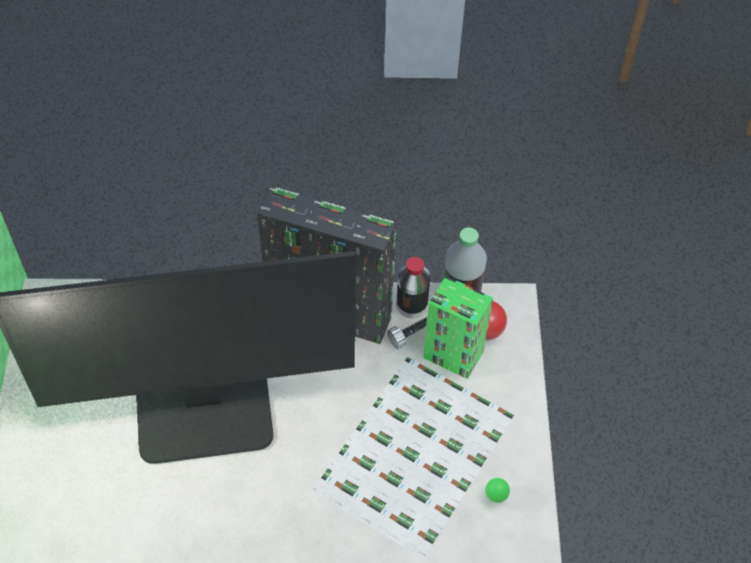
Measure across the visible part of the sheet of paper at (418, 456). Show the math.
True size: about 20.7 cm
Edge pixels: (362, 421), (467, 487)
Size in the image = sqrt((467 - 362)^2 + (487 - 421)^2) = 124 px
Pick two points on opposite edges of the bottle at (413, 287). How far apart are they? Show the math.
True size: about 5.4 cm
Edge pixels: (397, 286), (428, 289)
Size in the image = sqrt((428 - 397)^2 + (289 - 286)^2) = 31 px
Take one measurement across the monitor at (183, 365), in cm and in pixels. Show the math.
True size: about 50.5 cm
Edge pixels: (26, 383), (354, 346)
Size in the image = sqrt((354 - 26)^2 + (383 - 346)^2) = 330 px
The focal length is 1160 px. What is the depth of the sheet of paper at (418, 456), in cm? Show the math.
Distance from the camera = focal length * true size / size in the image = 1160 * 20.7 / 124 = 193.6 cm
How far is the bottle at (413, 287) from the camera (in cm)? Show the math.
Distance from the camera = focal length * true size / size in the image = 1160 * 5.4 / 31 = 202.1 cm
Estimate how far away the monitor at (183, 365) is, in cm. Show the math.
Distance from the camera = focal length * true size / size in the image = 1160 * 50.5 / 330 = 177.5 cm
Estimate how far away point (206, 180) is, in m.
3.068
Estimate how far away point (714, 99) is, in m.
3.261
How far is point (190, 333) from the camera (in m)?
1.729
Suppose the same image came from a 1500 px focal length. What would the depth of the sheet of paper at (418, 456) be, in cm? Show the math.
Distance from the camera = focal length * true size / size in the image = 1500 * 20.7 / 124 = 250.4 cm
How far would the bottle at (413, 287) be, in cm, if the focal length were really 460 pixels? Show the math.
Distance from the camera = focal length * true size / size in the image = 460 * 5.4 / 31 = 80.1 cm
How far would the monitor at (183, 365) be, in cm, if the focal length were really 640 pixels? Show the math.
Distance from the camera = focal length * true size / size in the image = 640 * 50.5 / 330 = 97.9 cm
